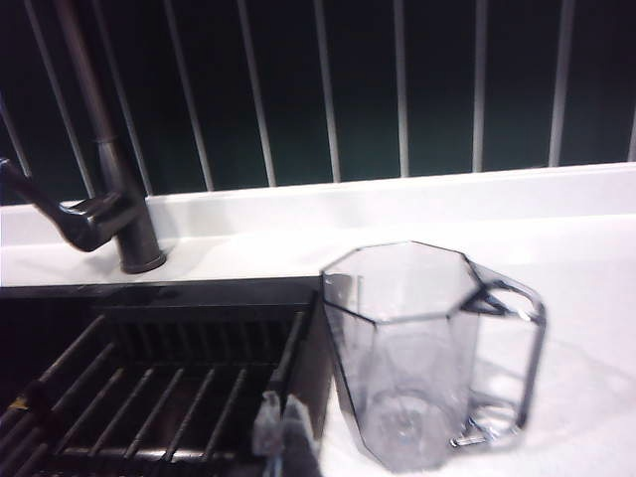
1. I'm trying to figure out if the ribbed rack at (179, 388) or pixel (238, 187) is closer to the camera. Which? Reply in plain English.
Between the ribbed rack at (179, 388) and pixel (238, 187), the one that comes first in depth is the ribbed rack at (179, 388).
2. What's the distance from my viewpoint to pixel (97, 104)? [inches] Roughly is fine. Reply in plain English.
As far as I can tell, pixel (97, 104) is 17 in from the camera.
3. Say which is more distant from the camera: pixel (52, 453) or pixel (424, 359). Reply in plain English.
Of pixel (52, 453) and pixel (424, 359), the more remote from the camera is pixel (52, 453).
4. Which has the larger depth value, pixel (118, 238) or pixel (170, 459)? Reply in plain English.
Between pixel (118, 238) and pixel (170, 459), the greater distance from the camera belongs to pixel (118, 238).
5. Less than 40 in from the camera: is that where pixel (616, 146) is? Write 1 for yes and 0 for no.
1
